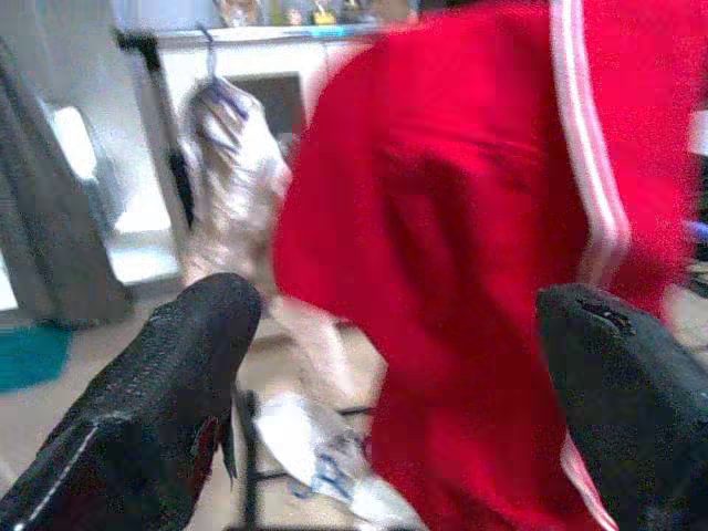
From where this photo was taken, how far away is the spot at (x=584, y=132)? In cm, please. Round it. Format: JSON
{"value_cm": 19}
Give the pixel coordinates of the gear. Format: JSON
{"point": null}
Distance of the spot at (x=378, y=73) relative to the red cloth at pixel (x=465, y=277)? In cm, please. Round it. Format: JSON
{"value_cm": 11}
